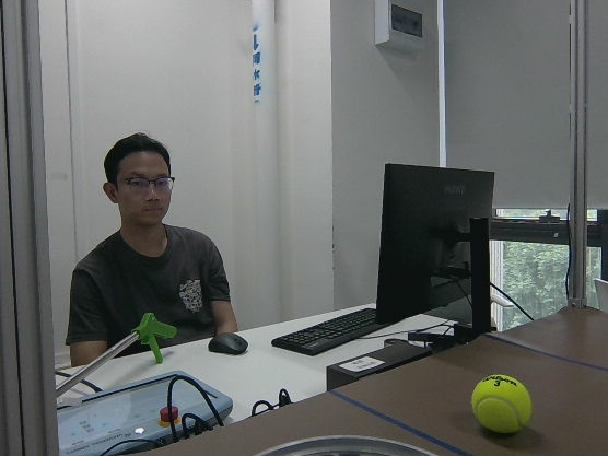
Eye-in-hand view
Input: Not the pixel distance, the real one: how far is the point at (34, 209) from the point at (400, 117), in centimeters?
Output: I get 240.8 cm.
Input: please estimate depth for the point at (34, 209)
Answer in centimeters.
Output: Its depth is about 47.9 cm.
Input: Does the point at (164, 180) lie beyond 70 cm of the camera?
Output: yes
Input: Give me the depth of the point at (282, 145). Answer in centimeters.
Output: Close to 259.2 cm.
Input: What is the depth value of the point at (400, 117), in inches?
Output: 105.9 in or so.
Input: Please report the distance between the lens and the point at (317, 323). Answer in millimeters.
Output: Maybe 1517 mm.
